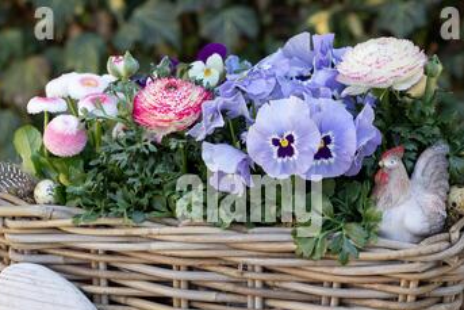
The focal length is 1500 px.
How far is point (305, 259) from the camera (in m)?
1.226
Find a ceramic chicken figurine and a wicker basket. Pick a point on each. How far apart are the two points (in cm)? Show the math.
Ceramic chicken figurine: pixel (413, 194), depth ≈ 124.6 cm
Wicker basket: pixel (272, 302), depth ≈ 125.2 cm
Difference in the image plane ≈ 14.7 cm
Depth difference = 125.2 - 124.6 = 0.6 cm
Distance = √(difference in the image plane² + depth difference²) = √(14.7² + 0.6²) = 14.7 cm
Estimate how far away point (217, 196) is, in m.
1.252
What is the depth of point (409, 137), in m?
1.289
